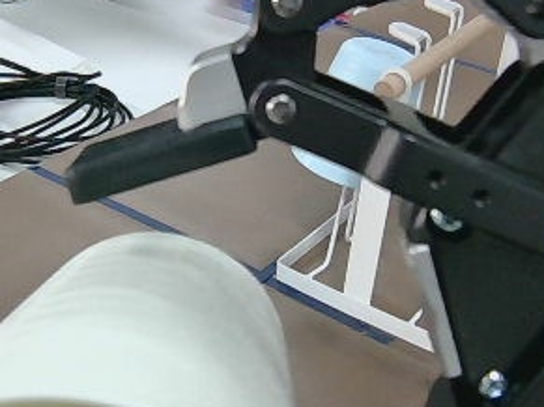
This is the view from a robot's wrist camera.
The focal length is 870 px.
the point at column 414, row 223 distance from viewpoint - 6.6 inches
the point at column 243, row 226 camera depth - 26.5 inches
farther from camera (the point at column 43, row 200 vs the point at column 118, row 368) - the point at column 43, row 200
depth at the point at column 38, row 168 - 28.4 inches
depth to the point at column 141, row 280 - 6.7 inches
